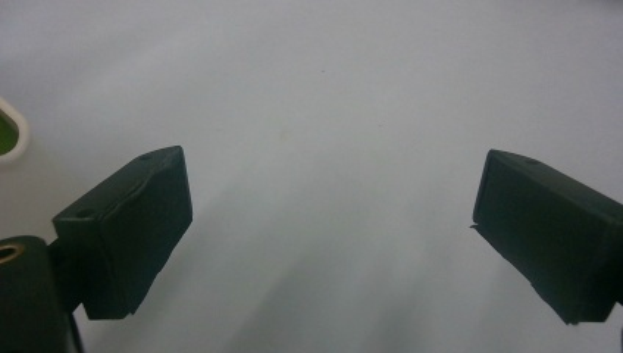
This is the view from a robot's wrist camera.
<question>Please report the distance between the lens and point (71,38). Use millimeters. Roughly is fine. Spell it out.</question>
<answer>Two hundred forty-six millimetres.</answer>
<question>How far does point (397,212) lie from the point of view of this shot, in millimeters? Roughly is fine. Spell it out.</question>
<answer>One hundred forty-four millimetres.</answer>
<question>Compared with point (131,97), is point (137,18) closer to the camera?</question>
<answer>No.</answer>
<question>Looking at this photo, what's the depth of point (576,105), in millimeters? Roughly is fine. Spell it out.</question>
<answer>One hundred seventy-eight millimetres.</answer>
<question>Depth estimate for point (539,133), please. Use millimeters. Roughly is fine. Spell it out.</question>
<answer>One hundred sixty-seven millimetres.</answer>
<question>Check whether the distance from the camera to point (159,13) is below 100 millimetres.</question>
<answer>No.</answer>
